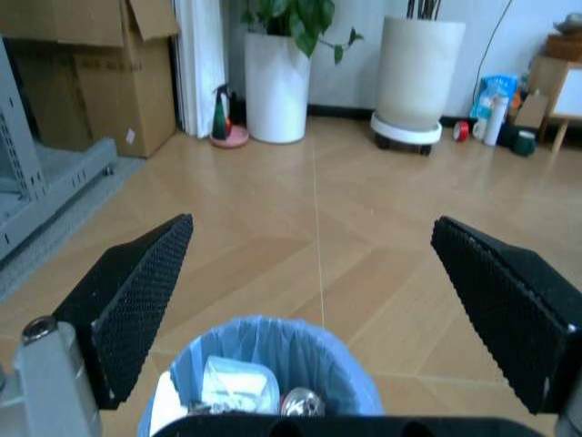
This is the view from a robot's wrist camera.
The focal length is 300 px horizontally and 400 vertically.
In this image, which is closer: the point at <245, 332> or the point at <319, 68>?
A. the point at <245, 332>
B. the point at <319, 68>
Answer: A
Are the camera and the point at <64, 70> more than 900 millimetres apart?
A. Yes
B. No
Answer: A
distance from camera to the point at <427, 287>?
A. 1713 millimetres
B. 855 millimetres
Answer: B
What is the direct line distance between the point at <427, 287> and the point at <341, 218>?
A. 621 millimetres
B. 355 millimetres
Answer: B
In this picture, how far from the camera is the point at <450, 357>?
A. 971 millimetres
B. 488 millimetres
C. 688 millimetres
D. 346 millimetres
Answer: C
